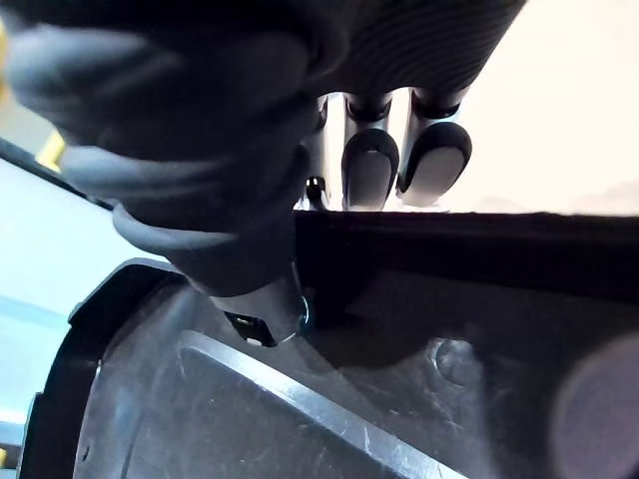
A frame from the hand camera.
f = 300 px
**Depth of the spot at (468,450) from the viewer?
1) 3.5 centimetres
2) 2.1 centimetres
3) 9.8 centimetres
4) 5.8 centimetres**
3

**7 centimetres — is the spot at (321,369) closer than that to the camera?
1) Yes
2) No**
2

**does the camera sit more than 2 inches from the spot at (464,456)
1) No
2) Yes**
2

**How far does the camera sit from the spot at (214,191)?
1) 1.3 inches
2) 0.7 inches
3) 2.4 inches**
3

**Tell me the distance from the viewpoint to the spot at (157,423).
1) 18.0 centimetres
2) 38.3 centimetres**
1

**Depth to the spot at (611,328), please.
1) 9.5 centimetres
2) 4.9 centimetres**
1

